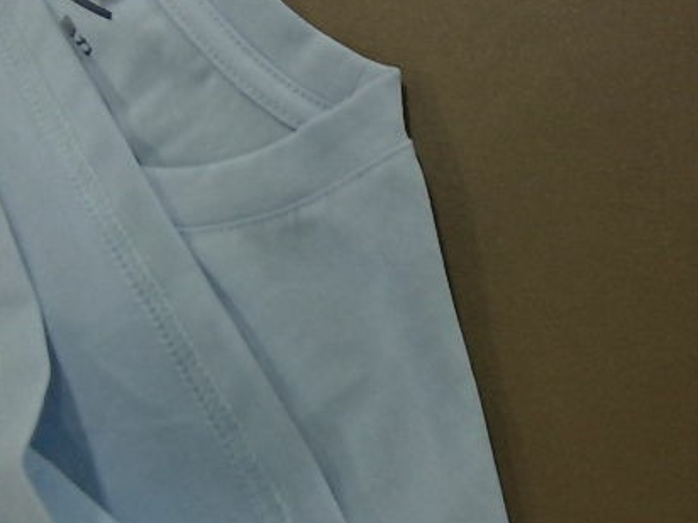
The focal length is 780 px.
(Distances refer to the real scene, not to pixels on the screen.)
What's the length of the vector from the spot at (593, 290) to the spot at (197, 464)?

4.2 inches

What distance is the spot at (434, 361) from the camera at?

7.3 inches

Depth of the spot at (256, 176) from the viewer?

8.1 inches

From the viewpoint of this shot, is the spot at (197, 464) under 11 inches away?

yes

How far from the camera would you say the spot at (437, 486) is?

7.2 inches

